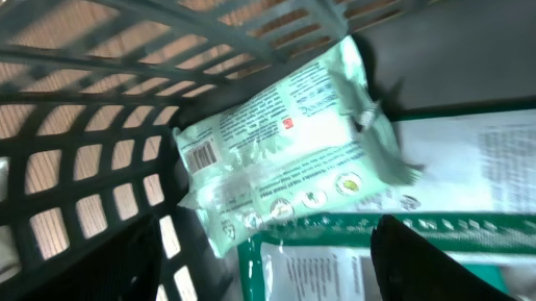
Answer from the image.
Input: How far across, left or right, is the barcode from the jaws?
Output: left by 0.034 m
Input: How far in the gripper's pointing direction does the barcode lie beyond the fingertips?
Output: 0.091 m
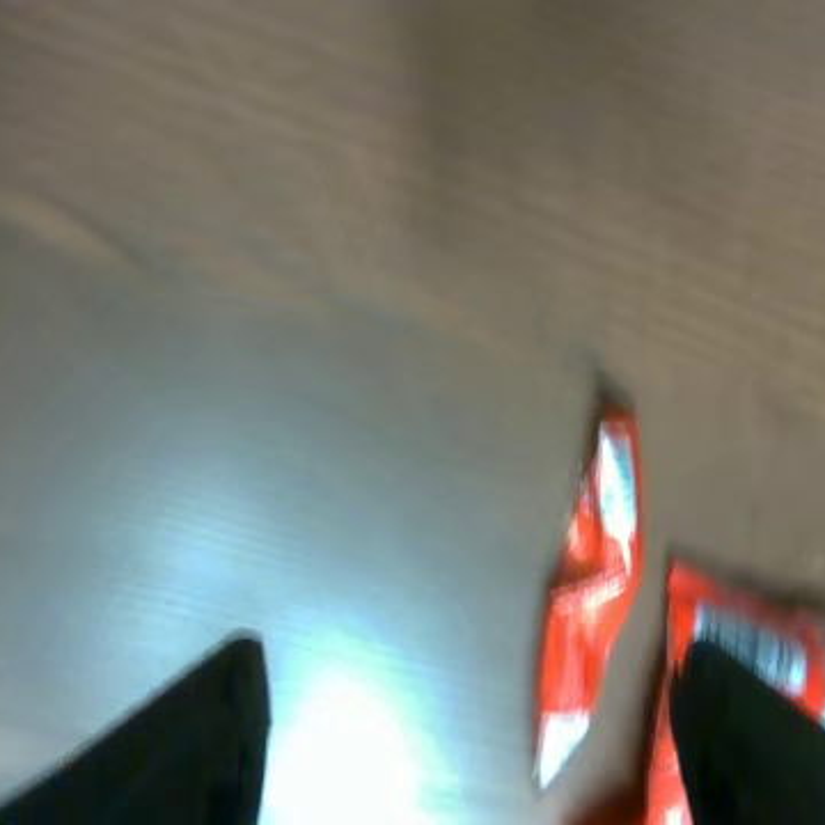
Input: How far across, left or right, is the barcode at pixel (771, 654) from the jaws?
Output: right by 0.118 m
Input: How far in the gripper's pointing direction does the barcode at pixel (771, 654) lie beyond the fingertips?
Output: 0.144 m
